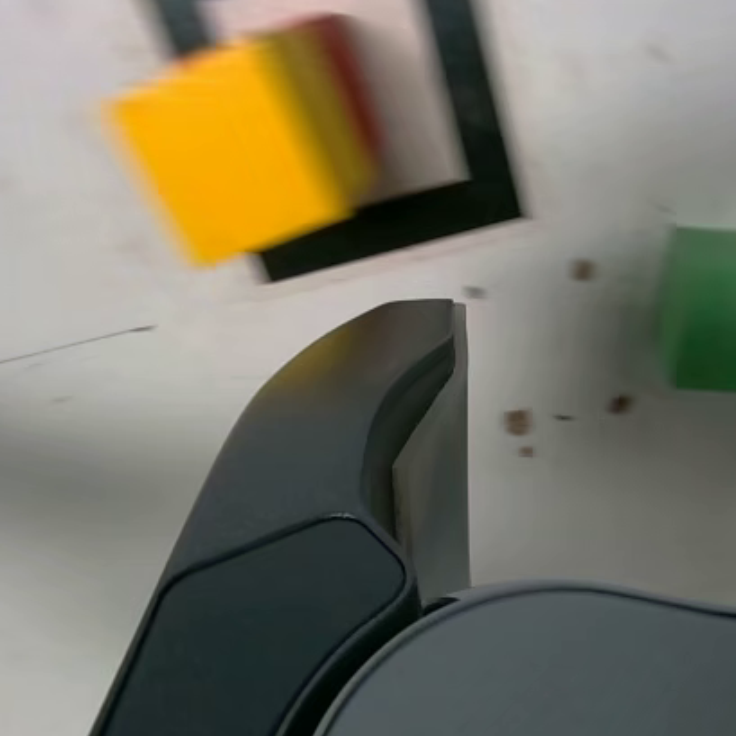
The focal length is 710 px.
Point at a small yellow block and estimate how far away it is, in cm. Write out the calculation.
Position in the image: (224, 143)
Endpoints: (153, 193), (312, 117)
Size in the image = √((312 − 153)² + (193 − 117)²) = 176 px
Actual size ≈ 4.0 cm
Distance = focal length × actual size ÷ size in the image = 710 × 4.0 ÷ 176 = 16.1 cm
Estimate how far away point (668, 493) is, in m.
0.296
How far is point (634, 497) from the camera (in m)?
0.298
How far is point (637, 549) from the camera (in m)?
0.312
